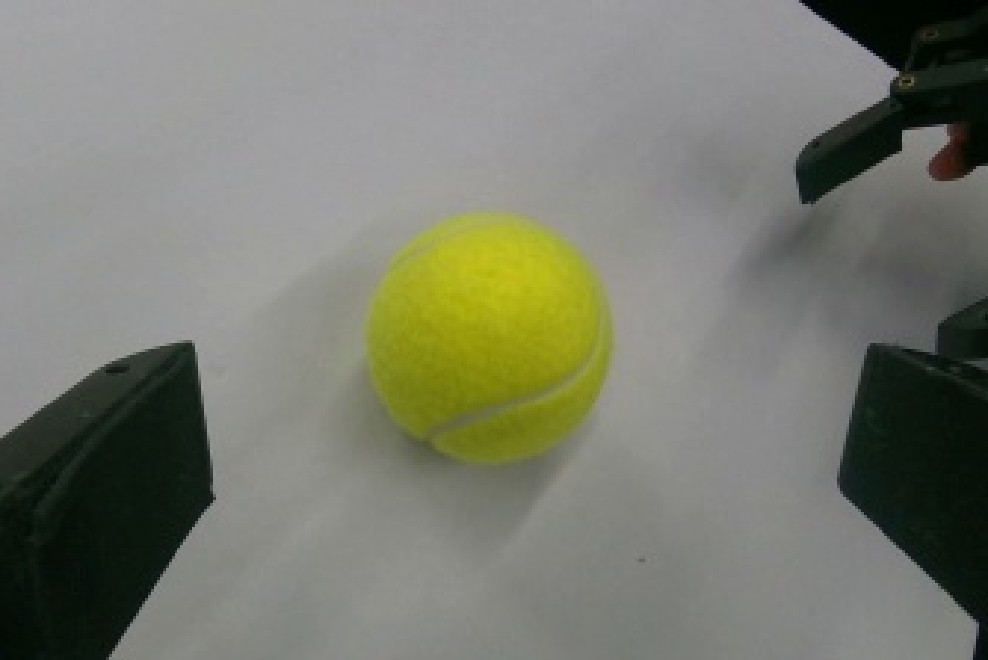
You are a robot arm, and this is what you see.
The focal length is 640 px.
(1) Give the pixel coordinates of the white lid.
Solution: This image doesn't seem to have a white lid in it.
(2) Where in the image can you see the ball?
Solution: 492,338
